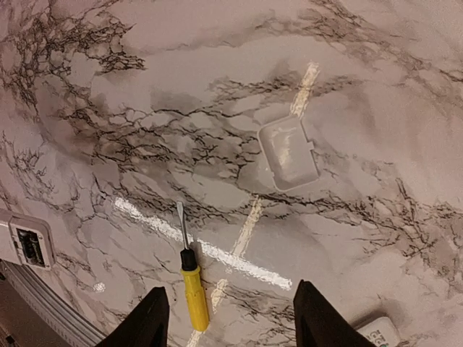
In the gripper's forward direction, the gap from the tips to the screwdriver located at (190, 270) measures 0.096 m.
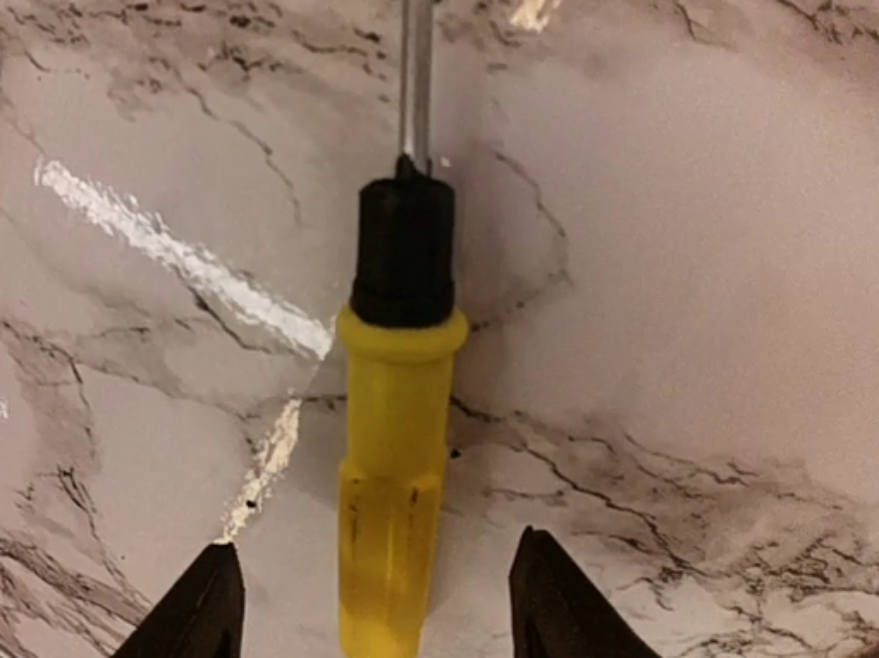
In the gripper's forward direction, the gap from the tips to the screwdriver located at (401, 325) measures 0.007 m.
